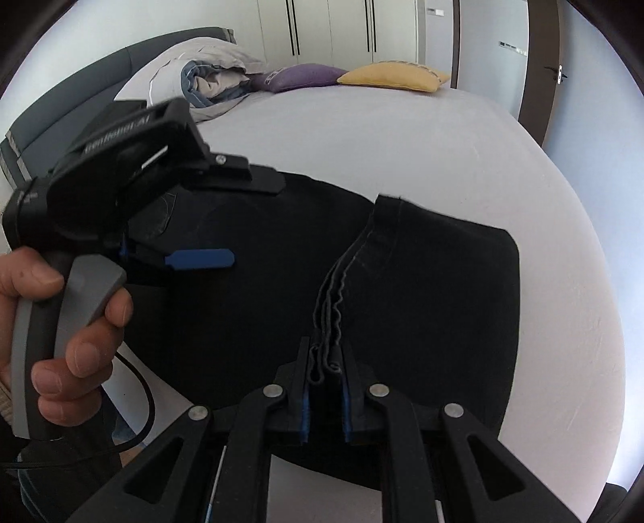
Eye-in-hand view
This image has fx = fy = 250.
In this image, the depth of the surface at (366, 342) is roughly 6 in.
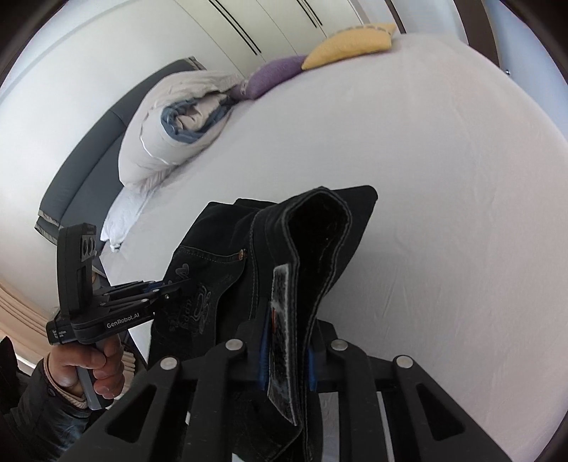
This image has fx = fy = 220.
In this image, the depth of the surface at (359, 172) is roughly 10 in.
